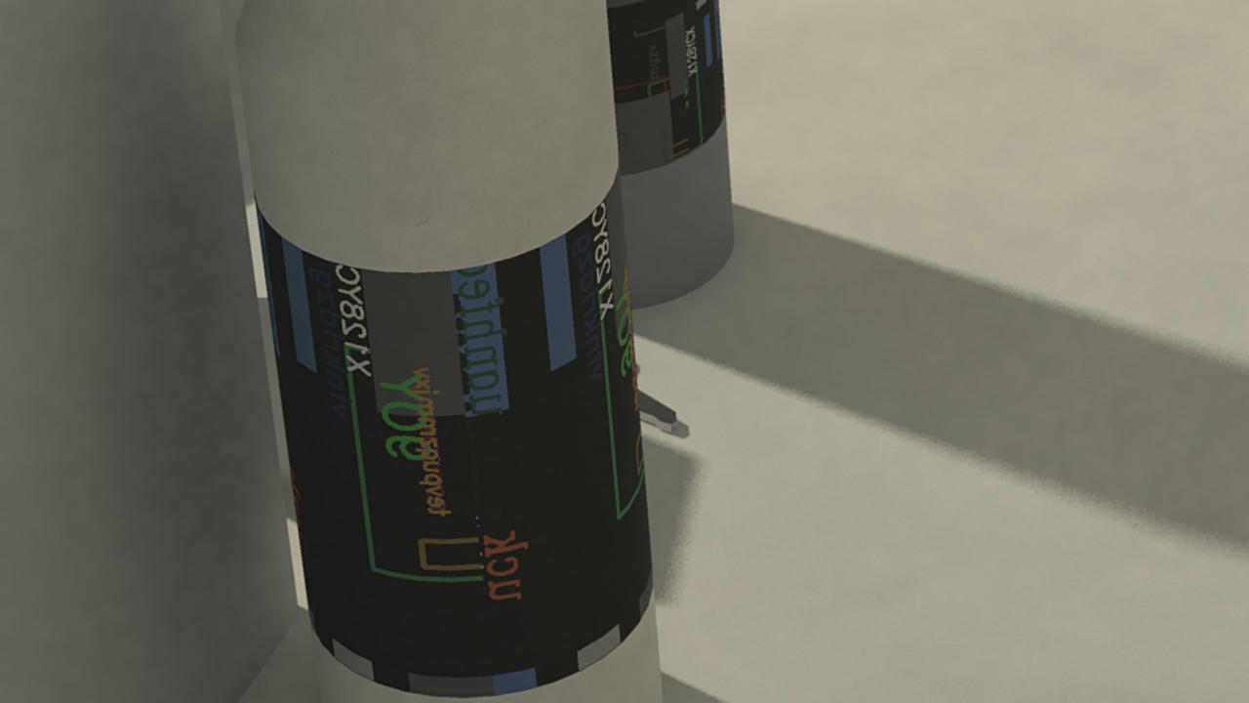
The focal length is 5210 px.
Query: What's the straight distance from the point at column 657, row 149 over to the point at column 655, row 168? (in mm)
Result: 5 millimeters.
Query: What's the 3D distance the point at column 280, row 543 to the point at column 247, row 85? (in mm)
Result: 168 millimeters.
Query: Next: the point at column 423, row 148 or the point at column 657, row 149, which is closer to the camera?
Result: The point at column 423, row 148.
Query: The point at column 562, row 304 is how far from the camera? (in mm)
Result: 1068 millimeters.
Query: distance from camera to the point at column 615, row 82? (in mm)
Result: 1262 millimeters.
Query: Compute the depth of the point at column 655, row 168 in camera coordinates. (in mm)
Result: 1279 millimeters.
